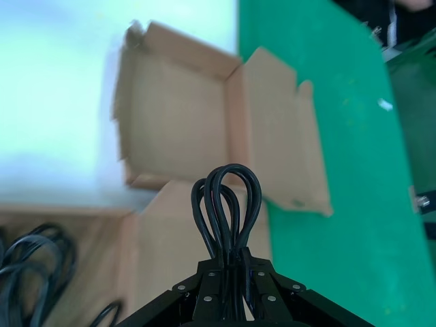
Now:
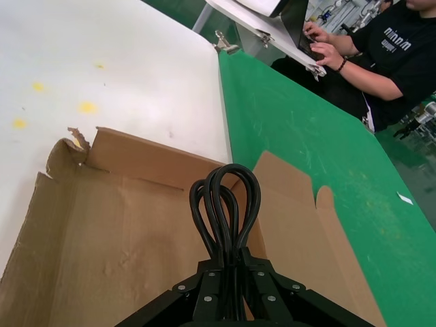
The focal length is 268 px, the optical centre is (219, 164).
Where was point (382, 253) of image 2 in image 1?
[342, 135]
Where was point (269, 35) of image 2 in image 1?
out of view
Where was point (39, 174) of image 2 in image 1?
[122, 47]
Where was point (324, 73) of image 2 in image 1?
out of view
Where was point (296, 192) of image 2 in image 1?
[280, 81]
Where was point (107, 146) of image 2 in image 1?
[156, 34]
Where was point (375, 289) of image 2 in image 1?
[325, 153]
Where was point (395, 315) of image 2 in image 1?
[334, 169]
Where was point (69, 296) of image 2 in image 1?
[140, 114]
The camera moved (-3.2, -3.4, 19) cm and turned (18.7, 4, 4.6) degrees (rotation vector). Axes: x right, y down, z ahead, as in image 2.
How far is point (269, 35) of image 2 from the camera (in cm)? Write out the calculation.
Match in image 1: out of view, so can't triangulate
Depth ~ 94.6 cm
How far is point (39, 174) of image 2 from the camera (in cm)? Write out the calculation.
Match in image 1: (122, 47)
Lens distortion: small
Without the rotation = (122, 47) rotated by (-18.7, -4, -4.6) degrees = (103, 147)
Parallax in x = 103 - 39 = 64 px
Pixels from centre = 103 - 219 = -116 px
Depth = (focal length * move right - pixels from centre * move ahead) / parallax = (268 * (-3.2) - (-116) * 19) / 64 = (-857.6 - (-2204)) / 64 = 1346.4 / 64 = 21.0 cm
